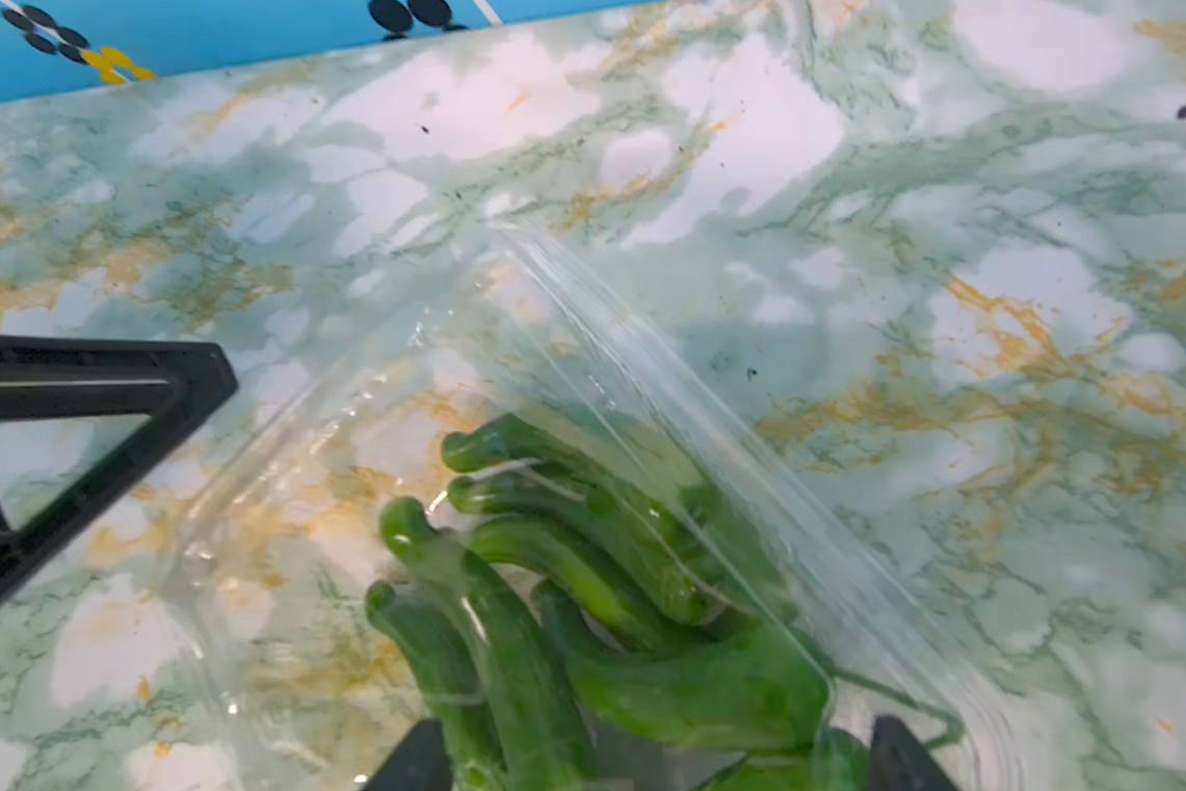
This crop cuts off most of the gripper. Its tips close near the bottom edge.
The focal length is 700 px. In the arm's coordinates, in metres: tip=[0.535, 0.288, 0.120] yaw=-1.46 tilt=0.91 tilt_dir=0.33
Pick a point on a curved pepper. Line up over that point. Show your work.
Curved pepper: pixel (643, 692)
Spot straight below the gripper: (712, 735)
Gap right in the image ≈ -0.014 m
Gap up in the image ≈ 0.008 m
Image right, in the arm's axes = (cos(yaw), sin(yaw)) = (cos(-1.46), sin(-1.46)) = (0.111, -0.994)
Image up, in the arm's axes = (-sin(yaw), cos(yaw)) = (0.994, 0.111)
Move = gap right · image right + gap up · image up = -0.014 · (0.111, -0.994) + 0.008 · (0.994, 0.111) = (0.006, 0.015) m
Goal = tip + move = (0.535, 0.288) + (0.006, 0.015) = (0.541, 0.303) m
Distance to move = √(0.006² + 0.015²) = 0.016 m
Lined up before the move (within 0.02 m)? 0.016 < 0.02, so yes
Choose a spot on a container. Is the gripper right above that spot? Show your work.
Container: pixel (505, 333)
Spot straight below the gripper: (712, 735)
Gap right in the image ≈ -0.077 m
Gap up in the image ≈ 0.116 m
Image right, in the arm's axes = (cos(yaw), sin(yaw)) = (cos(-1.46), sin(-1.46)) = (0.111, -0.994)
Image up, in the arm's axes = (-sin(yaw), cos(yaw)) = (0.994, 0.111)
Move = gap right · image right + gap up · image up = -0.077 · (0.111, -0.994) + 0.116 · (0.994, 0.111) = (0.107, 0.089) m
Goal = tip + move = (0.535, 0.288) + (0.107, 0.089) = (0.642, 0.377) m
Distance to move = √(0.107² + 0.089²) = 0.139 m
Lined up (within 0.02 m)? 0.139 ≥ 0.02, so no
